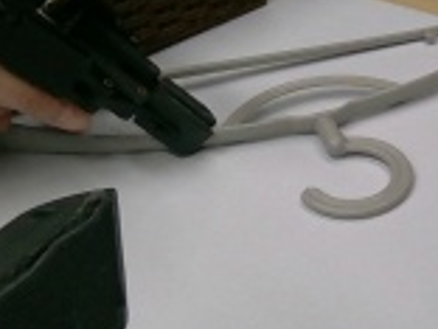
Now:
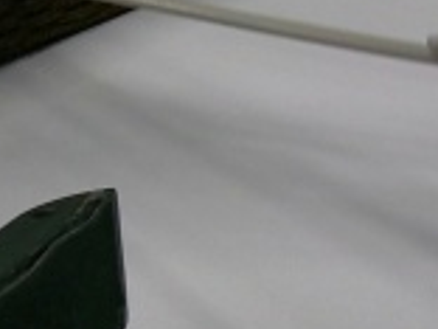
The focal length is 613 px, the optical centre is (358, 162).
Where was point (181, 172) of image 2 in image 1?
[206, 216]
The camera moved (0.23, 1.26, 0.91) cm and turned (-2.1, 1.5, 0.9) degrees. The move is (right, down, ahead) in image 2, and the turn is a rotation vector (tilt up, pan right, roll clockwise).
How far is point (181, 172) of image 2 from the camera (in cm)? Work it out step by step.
Match in image 1: (206, 216)
Lens distortion: small
With the camera's turn undone = (206, 216) rotated by (2.1, -1.5, -0.9) degrees = (190, 196)
Shift in y = 196 - 172 = 24 px
Pixels from centre = 196 - 162 = 34 px
Depth = (focal length * move down - pixels from centre * move ahead) / shift = (613 * 1.26 - 34 * 0.91) / 24 = (772.38 - 30.94) / 24 = 741.44 / 24 = 30.9 cm
